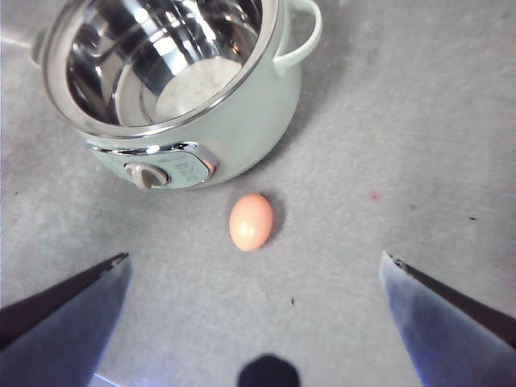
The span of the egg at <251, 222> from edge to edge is 0.043 metres.
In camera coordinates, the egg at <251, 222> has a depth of 0.351 metres.
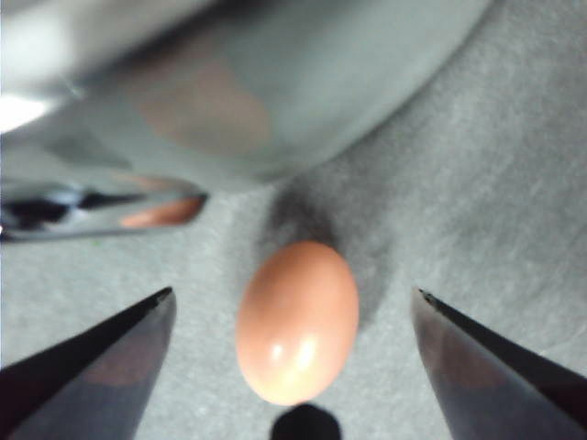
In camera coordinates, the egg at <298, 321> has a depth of 0.135 metres.
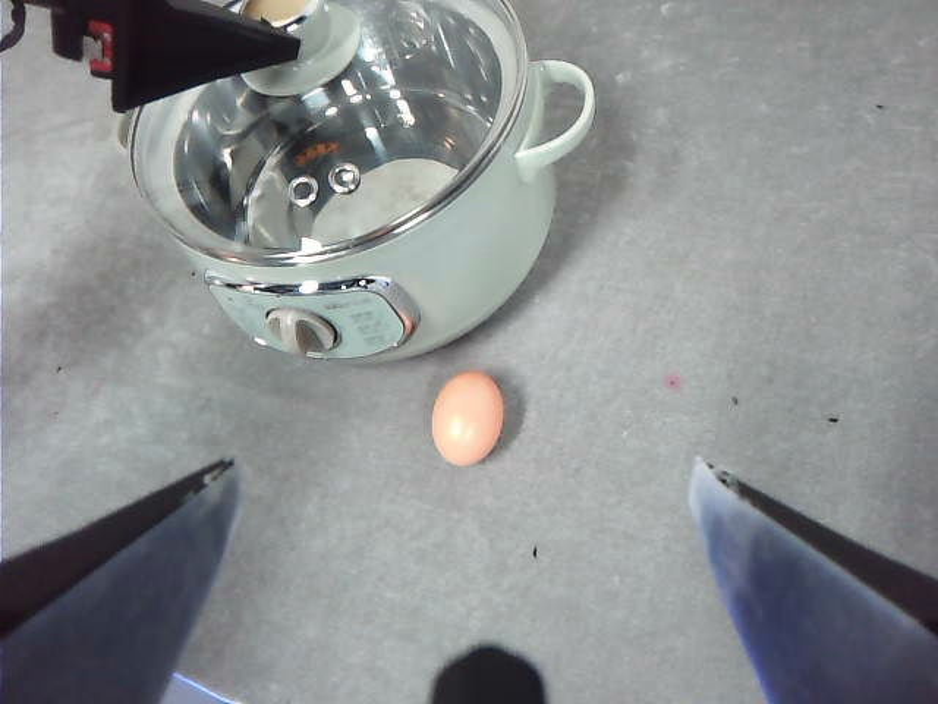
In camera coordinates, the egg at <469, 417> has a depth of 0.383 metres.
